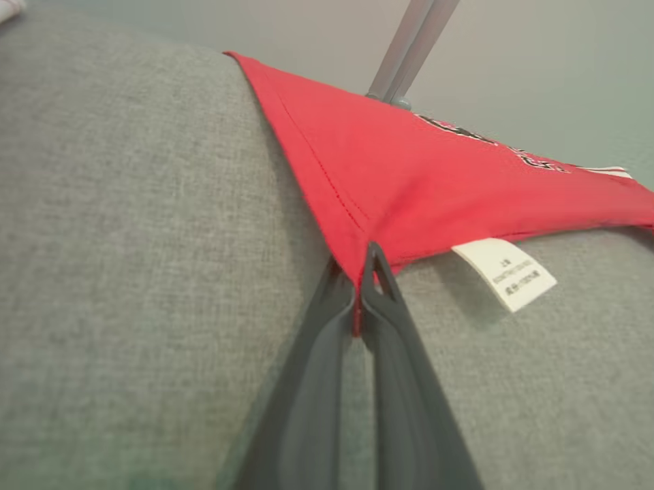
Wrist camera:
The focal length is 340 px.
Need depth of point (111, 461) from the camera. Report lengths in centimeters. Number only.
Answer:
6.4
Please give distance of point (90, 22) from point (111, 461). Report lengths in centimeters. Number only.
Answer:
17.0
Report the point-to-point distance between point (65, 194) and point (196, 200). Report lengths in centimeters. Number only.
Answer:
3.3
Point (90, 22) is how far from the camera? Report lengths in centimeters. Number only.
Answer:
14.2
